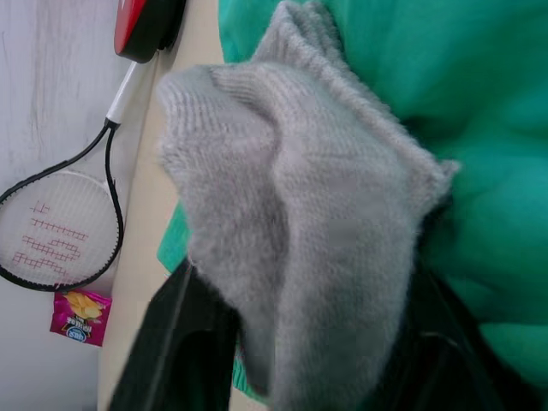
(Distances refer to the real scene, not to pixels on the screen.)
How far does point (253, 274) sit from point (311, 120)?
0.031m

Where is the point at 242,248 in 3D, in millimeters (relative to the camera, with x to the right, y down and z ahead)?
(-6, 8, 62)

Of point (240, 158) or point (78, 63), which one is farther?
point (78, 63)

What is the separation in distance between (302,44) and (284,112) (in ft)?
0.085

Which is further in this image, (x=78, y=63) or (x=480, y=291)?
(x=78, y=63)

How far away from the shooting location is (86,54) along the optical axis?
54.1cm

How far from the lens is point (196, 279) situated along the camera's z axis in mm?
65

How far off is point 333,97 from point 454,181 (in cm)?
3.1

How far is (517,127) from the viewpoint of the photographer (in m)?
0.065

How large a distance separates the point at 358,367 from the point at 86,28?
63.6cm

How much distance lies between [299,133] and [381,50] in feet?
0.104

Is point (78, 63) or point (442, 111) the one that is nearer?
point (442, 111)

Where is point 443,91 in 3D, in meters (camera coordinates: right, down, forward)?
(0.035, -0.023, 0.069)

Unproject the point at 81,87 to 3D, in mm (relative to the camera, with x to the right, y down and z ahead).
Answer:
(-323, -194, 561)

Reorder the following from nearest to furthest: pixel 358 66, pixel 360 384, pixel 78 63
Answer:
1. pixel 360 384
2. pixel 358 66
3. pixel 78 63

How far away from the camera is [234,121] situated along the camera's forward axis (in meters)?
0.071

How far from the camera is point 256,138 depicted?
0.226 feet

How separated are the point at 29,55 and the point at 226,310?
2.111 feet

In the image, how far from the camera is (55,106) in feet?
1.849

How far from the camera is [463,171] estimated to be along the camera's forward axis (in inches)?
2.76

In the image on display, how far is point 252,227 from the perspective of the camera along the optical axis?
0.063 meters

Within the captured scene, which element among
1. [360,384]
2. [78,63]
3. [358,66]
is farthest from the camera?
[78,63]

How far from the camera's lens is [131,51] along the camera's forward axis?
1.435 ft
